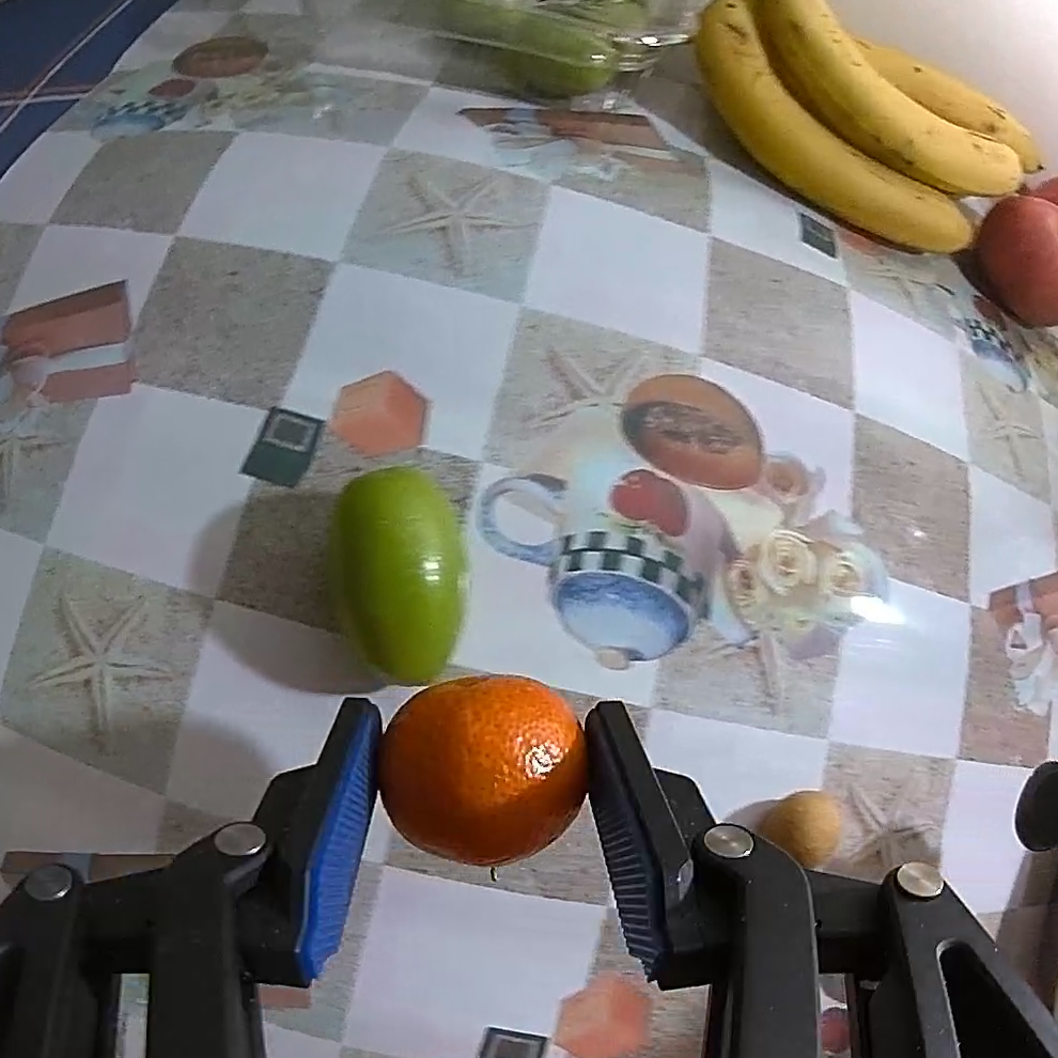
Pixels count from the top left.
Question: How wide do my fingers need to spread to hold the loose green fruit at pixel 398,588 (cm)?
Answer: 3 centimetres

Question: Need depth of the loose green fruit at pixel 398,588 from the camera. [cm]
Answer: Looks like 15 centimetres.

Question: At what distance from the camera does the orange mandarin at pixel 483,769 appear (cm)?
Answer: The orange mandarin at pixel 483,769 sits about 10 centimetres away.

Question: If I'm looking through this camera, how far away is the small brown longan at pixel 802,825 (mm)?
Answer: Roughly 159 millimetres from the viewpoint.

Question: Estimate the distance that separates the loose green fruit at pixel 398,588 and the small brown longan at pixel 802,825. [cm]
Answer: Looks like 13 centimetres.

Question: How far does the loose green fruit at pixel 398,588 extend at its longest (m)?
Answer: Maybe 0.05 metres.

